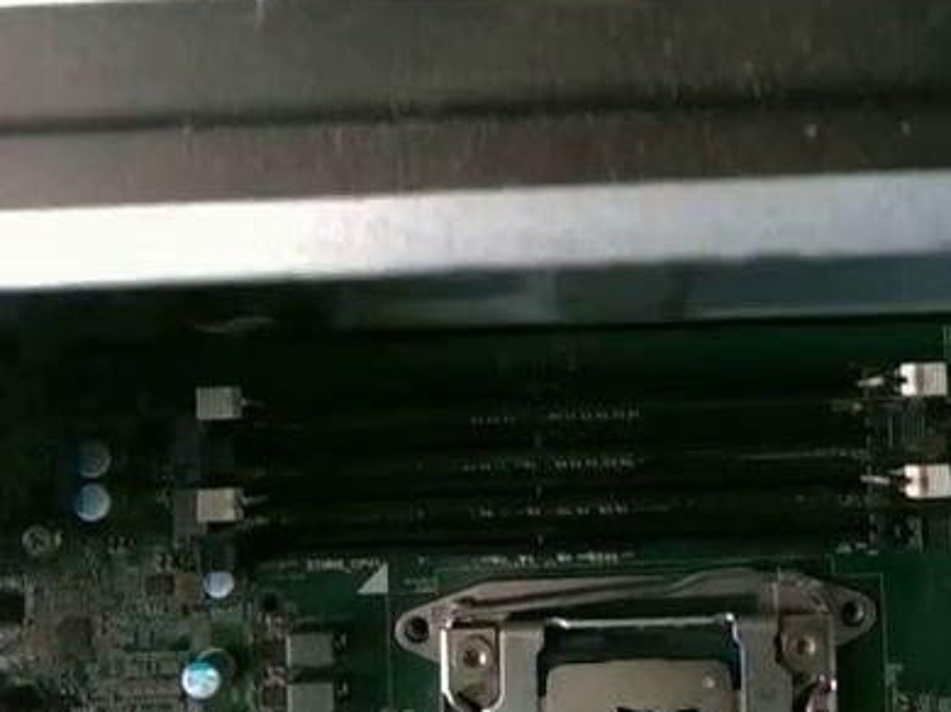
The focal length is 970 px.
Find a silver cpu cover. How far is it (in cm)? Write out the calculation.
Pixel: (542, 657)
Opposite edges: (441, 705), (832, 708)
Size in the image = sqrt((832 - 441)^2 + (708 - 705)^2) = 391 px
Actual size: about 8.2 cm
Depth = focal length * actual size / size in the image = 970 * 8.2 / 391 = 20.3 cm
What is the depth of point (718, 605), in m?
0.205
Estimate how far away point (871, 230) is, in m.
0.063
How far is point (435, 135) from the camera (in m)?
0.063
